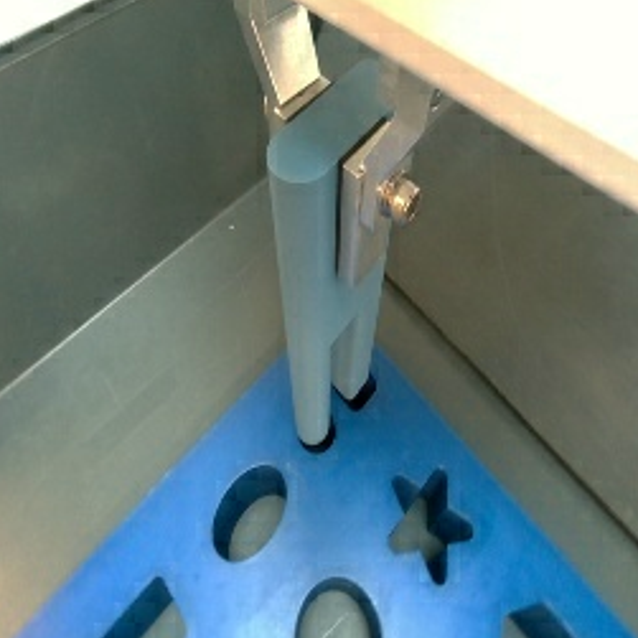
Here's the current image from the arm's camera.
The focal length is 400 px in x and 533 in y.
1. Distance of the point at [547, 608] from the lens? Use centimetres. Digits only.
20.2
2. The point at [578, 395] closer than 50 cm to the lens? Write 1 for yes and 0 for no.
1
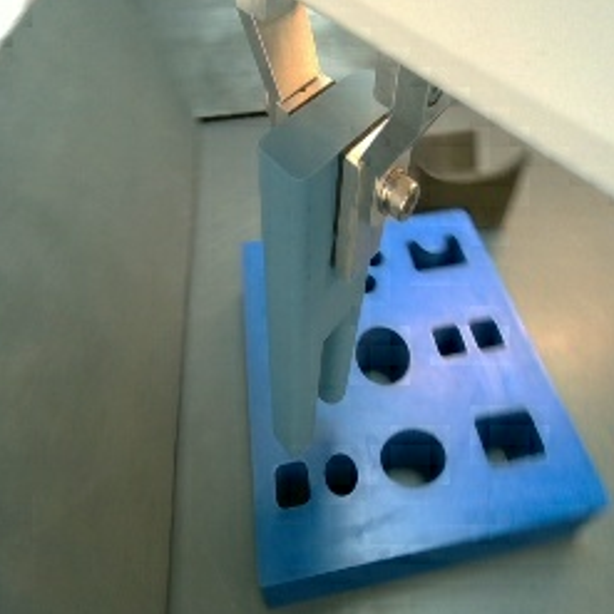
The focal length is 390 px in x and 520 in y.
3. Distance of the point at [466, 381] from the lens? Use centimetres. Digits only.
29.8
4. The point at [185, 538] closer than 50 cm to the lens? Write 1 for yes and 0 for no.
1
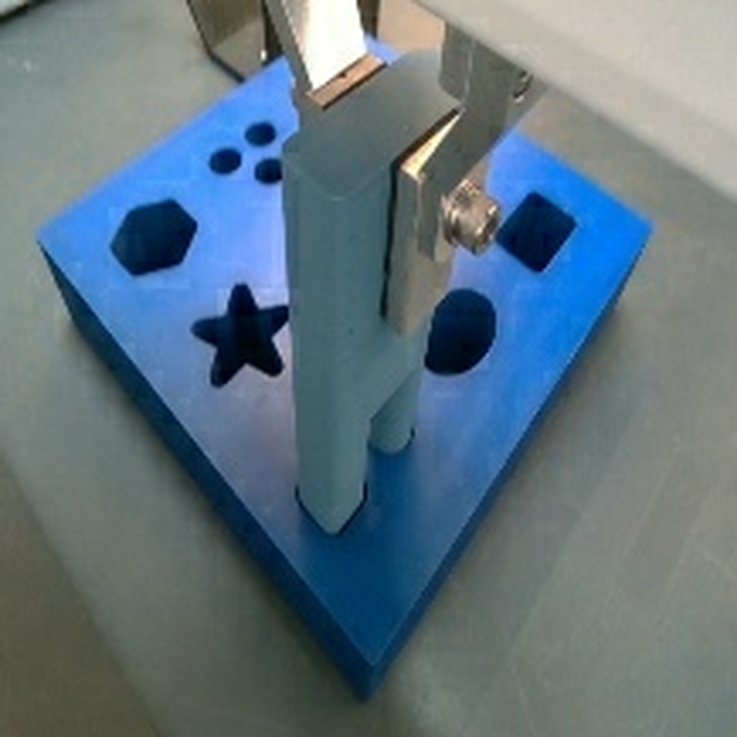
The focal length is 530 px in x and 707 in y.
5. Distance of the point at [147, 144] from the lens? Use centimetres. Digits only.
37.4
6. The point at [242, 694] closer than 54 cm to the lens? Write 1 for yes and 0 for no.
1
